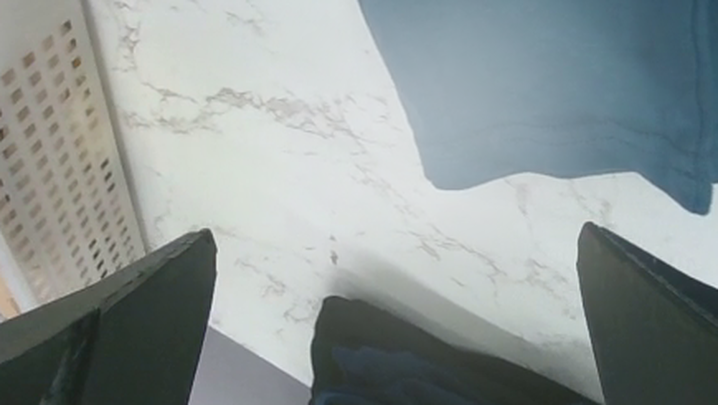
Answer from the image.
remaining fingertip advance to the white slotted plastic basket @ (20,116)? 122 millimeters.
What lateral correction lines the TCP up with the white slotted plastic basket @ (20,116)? 171 millimeters to the left.
